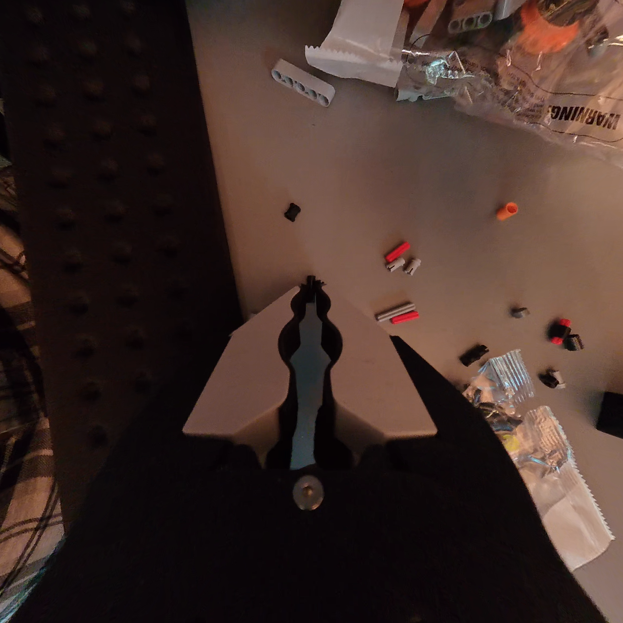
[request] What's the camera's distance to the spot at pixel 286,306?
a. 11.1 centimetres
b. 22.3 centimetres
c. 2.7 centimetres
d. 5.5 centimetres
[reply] a.
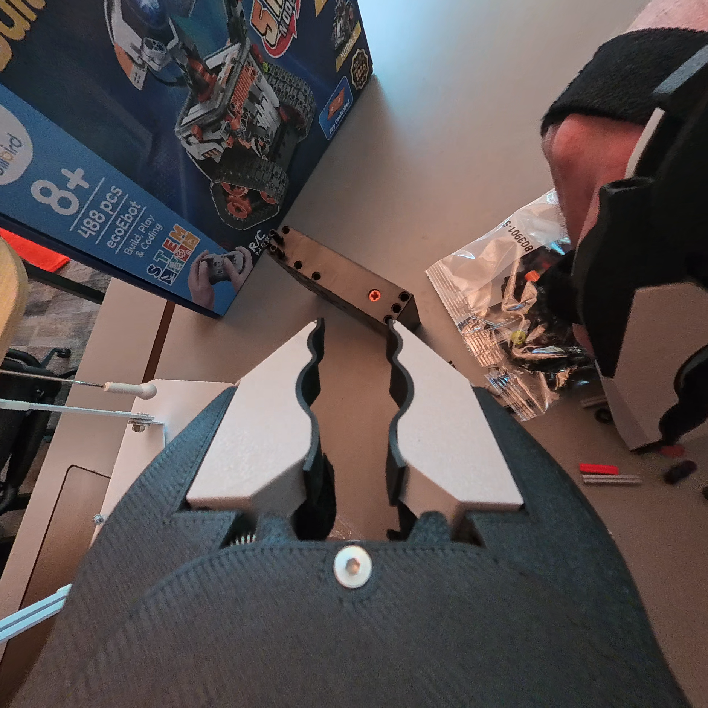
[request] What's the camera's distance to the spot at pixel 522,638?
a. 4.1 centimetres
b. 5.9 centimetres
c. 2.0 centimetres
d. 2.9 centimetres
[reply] a.
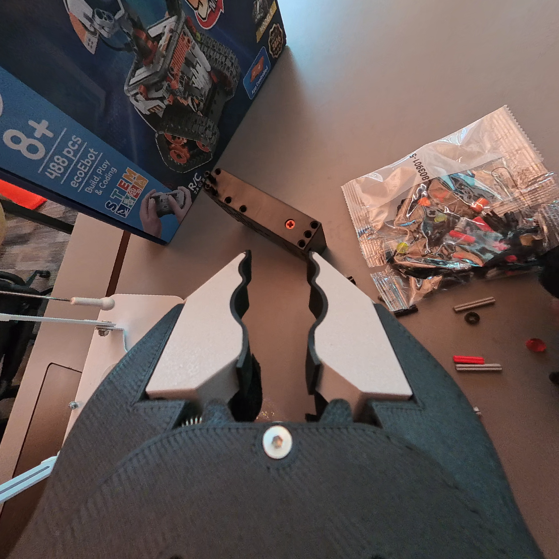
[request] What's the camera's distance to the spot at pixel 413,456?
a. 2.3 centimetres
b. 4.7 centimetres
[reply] b.
